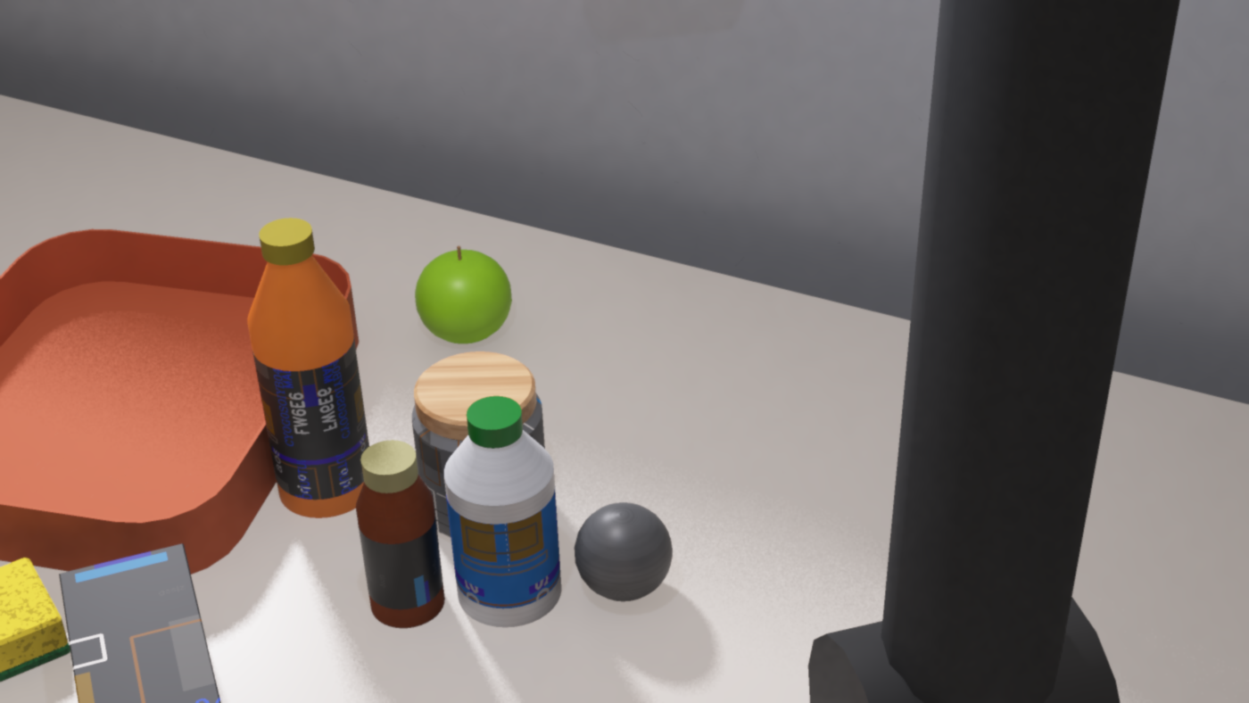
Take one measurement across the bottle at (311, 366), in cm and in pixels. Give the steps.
Real span ≈ 5.9 cm
Opposite edges: (257, 376), (357, 359)
Span in pixels = sqrt((357 - 257)^2 + (376 - 359)^2) = 101 px
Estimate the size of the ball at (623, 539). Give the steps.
Real span ≈ 5.5 cm
Opposite edges: (623, 502), (623, 600)
Span in pixels = 600 - 502 = 98 px
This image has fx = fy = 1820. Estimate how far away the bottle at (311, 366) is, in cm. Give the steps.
Distance = focal length * real span / span in pixels = 1820 * 5.9 / 101 = 106.3 cm
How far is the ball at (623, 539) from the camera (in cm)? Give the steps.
Distance = focal length * real span / span in pixels = 1820 * 5.5 / 98 = 102.1 cm
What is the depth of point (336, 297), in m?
1.06
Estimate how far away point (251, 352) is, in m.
1.26
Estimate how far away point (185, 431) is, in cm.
118.9
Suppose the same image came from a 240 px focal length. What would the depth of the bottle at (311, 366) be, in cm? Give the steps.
Distance = focal length * real span / span in pixels = 240 * 5.9 / 101 = 14.0 cm
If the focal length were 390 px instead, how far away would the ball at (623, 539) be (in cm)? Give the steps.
Distance = focal length * real span / span in pixels = 390 * 5.5 / 98 = 21.9 cm
